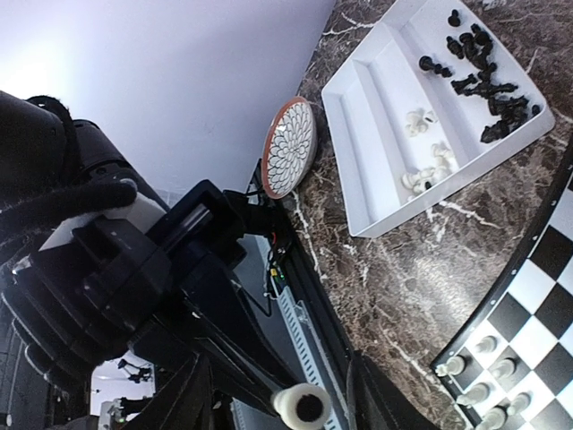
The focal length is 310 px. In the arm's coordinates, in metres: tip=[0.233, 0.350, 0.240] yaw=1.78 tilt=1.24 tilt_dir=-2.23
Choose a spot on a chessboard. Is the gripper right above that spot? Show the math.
Chessboard: pixel (525, 311)
Where the gripper would land: (513, 323)
Offset right in the image ≈ 0.012 m
Offset up in the image ≈ 0.008 m
Image right, in the arm's axes = (cos(yaw), sin(yaw)) = (cos(1.78), sin(1.78)) = (-0.208, 0.978)
Image up, in the arm's axes = (-sin(yaw), cos(yaw)) = (-0.978, -0.208)
Move = offset right × image right + offset up × image up = 0.012 × (-0.208, 0.978) + 0.008 × (-0.978, -0.208) = (-0.010, 0.010) m
New position = tip + move = (0.233, 0.350) + (-0.010, 0.010) = (0.223, 0.360) m
Length of the move = √((-0.010)² + 0.010²) = 0.014 m
Lined up (within 0.02 m)? 0.014 < 0.02, so yes
